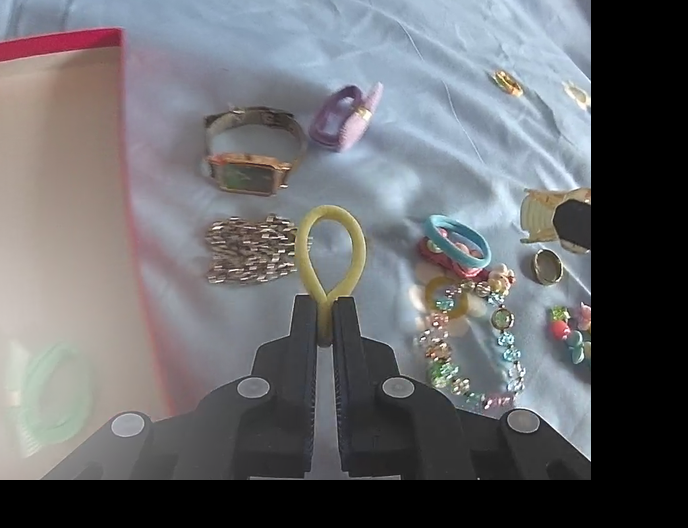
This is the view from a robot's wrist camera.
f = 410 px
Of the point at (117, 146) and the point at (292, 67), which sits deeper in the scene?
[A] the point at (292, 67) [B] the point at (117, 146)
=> A
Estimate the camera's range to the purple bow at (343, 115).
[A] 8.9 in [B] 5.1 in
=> A
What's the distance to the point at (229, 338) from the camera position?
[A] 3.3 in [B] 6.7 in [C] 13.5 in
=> B
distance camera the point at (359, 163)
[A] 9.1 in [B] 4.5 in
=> A
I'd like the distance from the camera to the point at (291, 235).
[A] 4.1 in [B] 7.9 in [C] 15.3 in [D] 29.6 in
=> B
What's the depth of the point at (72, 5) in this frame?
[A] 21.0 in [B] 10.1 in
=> B
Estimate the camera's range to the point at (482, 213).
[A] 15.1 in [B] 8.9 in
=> B
